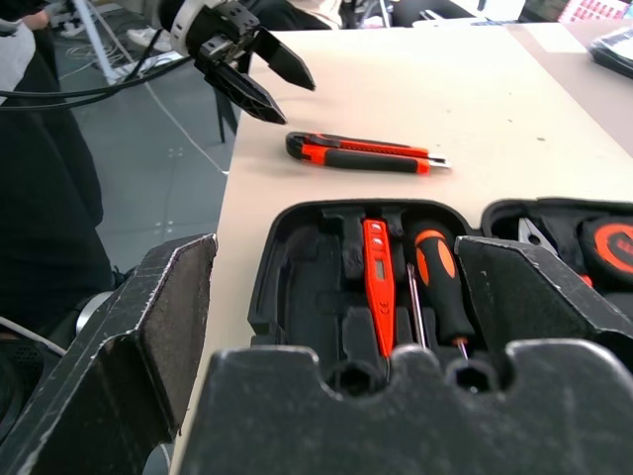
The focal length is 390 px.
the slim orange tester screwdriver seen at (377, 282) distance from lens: 9.8 inches
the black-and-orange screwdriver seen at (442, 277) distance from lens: 9.8 inches
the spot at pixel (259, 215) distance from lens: 13.0 inches
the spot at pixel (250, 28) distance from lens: 14.3 inches
